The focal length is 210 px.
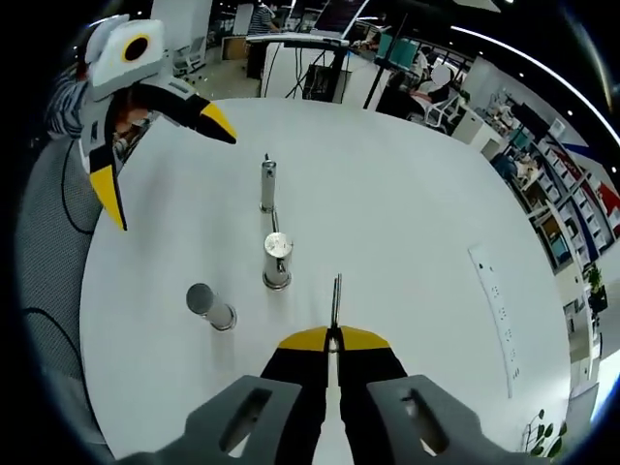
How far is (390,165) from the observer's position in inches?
13.45

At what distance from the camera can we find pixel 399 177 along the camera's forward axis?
32.6 centimetres

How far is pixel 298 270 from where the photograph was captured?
195 millimetres

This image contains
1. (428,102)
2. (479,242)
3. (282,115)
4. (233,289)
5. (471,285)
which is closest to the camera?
(233,289)

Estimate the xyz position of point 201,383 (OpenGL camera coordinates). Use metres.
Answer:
(-0.101, -0.122, -0.116)

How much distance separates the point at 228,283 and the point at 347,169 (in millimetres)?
232

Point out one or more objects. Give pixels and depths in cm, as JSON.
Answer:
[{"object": "bare metal pin", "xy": [208, 306], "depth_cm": 10.2}]

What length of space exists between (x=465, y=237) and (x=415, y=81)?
2.506 m

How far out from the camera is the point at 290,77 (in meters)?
1.416

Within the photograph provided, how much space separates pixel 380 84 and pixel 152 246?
2.124 meters

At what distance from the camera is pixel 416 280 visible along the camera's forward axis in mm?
222

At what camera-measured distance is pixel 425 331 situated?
189 millimetres

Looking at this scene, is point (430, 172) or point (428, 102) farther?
point (428, 102)

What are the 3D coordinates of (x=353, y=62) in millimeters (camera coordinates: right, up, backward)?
(276, 1605, -1363)

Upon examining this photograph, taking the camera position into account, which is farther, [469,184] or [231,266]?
[469,184]

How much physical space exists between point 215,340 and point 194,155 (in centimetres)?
25.6

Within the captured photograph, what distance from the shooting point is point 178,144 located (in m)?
0.252

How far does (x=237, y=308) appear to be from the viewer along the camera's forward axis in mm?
161
